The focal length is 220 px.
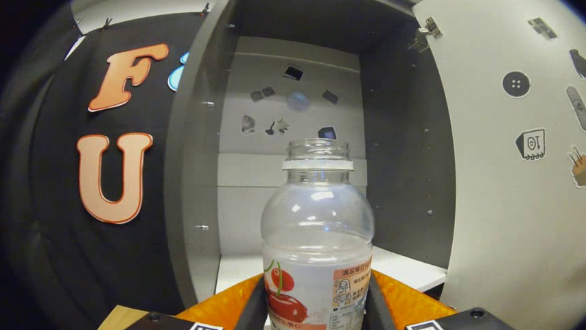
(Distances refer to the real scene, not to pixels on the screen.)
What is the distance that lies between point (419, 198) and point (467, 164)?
0.123 m

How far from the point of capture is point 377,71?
0.472 metres

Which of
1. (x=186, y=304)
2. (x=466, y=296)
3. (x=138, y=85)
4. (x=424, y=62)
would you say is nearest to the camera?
(x=186, y=304)

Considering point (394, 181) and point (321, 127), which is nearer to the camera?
point (394, 181)

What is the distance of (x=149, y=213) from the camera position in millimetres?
498

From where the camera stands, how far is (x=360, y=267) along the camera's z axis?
0.292ft

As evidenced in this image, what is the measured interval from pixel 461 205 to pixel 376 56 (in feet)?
1.484

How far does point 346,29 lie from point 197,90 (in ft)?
1.461

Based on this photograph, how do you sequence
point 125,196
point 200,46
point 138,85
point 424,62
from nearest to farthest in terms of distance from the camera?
point 200,46
point 424,62
point 125,196
point 138,85

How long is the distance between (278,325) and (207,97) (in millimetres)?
248

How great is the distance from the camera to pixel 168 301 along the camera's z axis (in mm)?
465

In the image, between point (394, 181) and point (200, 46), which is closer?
point (200, 46)

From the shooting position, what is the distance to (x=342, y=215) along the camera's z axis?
94 millimetres

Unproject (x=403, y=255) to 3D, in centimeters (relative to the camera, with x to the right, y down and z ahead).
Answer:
(21.5, 20.2, 35.5)

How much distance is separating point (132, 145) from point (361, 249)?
666mm

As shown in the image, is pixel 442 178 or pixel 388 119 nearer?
pixel 442 178

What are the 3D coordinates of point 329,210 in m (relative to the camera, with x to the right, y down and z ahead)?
(0.016, 0.023, 0.095)

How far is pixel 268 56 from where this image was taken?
49.6cm

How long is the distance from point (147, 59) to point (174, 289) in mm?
863

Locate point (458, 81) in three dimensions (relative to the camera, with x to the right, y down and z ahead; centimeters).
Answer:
(25.0, -15.2, 24.3)

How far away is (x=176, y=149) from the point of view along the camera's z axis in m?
0.144

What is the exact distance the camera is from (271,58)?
0.497 meters

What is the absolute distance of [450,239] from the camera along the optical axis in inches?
9.97
